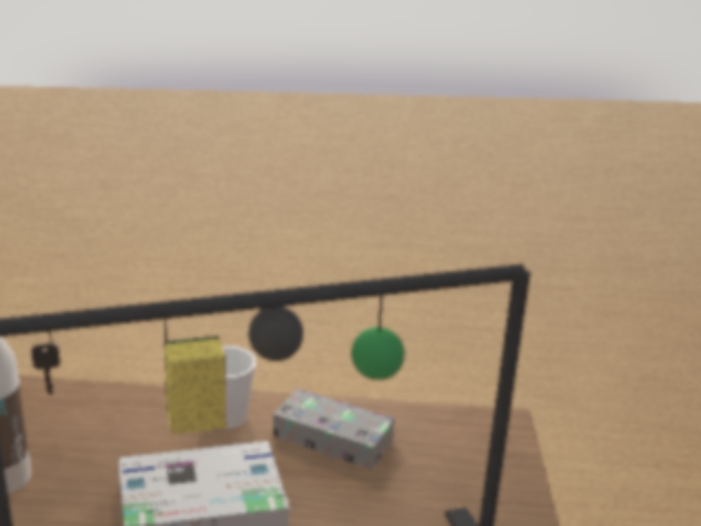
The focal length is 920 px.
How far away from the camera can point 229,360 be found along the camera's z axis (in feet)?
4.53

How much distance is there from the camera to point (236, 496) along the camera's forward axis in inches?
45.56

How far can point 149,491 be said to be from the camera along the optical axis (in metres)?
1.15

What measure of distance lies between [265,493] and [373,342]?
33.0 cm

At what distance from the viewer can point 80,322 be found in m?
0.84

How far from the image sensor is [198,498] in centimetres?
114.8

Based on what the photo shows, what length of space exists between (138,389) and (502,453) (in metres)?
0.62

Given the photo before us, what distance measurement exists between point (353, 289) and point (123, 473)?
47.0 centimetres

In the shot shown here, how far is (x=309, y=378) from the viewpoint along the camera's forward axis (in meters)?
2.80

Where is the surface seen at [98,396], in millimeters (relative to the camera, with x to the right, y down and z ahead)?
(-395, 210, 1409)

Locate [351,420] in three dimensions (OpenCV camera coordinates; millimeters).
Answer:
(-1, 226, 1324)

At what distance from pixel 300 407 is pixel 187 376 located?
496 mm

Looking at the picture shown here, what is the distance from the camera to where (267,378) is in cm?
278.9

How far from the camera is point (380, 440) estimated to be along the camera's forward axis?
1.29 metres

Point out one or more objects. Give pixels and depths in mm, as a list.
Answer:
- sponge (196,385): 875 mm
- box (333,429): 1302 mm
- ball (378,353): 945 mm
